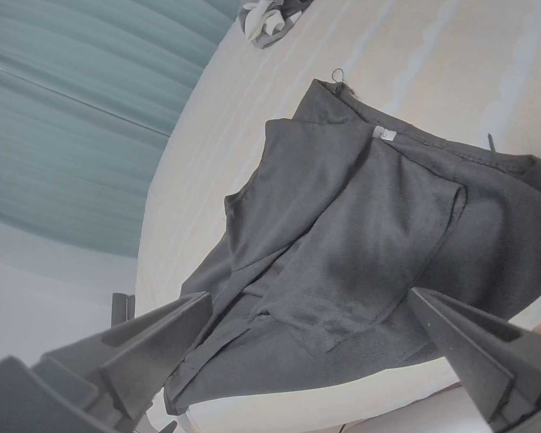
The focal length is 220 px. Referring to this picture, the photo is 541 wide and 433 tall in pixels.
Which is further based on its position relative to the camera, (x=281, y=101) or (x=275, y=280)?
(x=281, y=101)

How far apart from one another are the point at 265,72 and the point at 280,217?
28.3cm

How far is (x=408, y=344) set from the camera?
0.092 m

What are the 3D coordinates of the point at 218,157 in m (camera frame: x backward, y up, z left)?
(-0.401, 0.109, 0.102)

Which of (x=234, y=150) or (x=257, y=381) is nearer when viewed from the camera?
(x=257, y=381)

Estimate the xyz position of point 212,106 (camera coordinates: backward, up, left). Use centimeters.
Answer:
(-57.1, 31.0, 17.7)

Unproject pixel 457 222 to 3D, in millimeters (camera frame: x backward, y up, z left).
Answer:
(-83, -6, -91)

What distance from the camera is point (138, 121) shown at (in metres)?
1.457

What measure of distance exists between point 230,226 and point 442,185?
0.207m

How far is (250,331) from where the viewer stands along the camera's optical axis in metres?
0.192

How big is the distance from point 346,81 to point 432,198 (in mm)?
146

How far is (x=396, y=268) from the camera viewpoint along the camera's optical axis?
0.104 metres

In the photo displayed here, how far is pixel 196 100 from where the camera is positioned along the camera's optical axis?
0.880 meters

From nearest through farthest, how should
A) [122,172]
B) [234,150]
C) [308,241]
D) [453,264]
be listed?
[453,264]
[308,241]
[234,150]
[122,172]

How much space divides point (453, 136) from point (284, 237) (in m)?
0.146

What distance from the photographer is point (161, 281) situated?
1.882ft

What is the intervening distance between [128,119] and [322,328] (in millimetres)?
1885

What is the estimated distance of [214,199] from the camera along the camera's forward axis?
14.37 inches

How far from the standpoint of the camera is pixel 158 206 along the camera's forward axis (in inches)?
34.61

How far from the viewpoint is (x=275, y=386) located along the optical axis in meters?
0.161

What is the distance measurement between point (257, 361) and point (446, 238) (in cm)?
18.2

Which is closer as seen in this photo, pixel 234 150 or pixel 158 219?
pixel 234 150

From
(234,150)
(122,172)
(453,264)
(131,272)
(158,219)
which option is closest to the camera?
(453,264)
